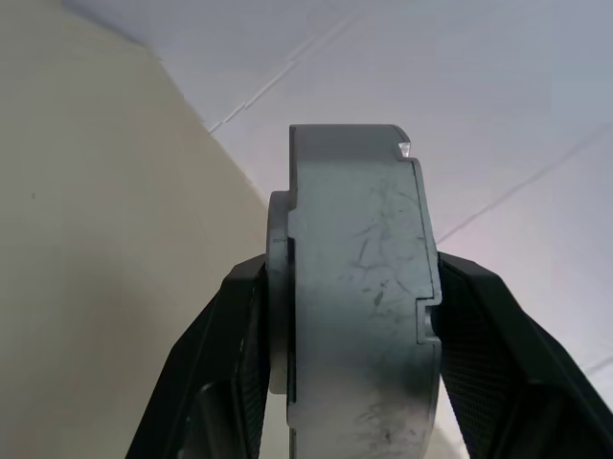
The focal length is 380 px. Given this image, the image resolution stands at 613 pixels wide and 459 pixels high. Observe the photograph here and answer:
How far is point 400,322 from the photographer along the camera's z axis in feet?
0.246

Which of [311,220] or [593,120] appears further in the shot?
[593,120]

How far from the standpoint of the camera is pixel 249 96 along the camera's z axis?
1.834 ft

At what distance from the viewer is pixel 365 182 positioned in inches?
3.44

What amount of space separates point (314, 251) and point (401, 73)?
50.8 cm

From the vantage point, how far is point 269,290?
0.084 m

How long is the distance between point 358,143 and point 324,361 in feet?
0.177

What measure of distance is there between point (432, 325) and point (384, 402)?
0.019 metres

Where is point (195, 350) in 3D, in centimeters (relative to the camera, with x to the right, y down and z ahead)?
(-1.9, 2.0, 6.4)

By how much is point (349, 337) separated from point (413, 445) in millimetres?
29

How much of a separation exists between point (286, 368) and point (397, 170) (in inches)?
2.09

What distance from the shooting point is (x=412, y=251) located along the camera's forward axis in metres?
0.079

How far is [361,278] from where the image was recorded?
7.7 centimetres

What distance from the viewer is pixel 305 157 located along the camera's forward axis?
91 mm

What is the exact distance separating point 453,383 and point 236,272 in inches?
2.11

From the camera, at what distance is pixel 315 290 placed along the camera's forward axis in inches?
3.00

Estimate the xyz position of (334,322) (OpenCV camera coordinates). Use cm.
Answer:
(0.5, 1.8, 7.5)

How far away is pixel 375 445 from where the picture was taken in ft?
0.268

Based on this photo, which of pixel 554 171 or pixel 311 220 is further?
pixel 554 171

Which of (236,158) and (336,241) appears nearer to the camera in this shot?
(336,241)

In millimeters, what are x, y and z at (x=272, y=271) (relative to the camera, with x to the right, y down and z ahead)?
(-8, 8, 84)
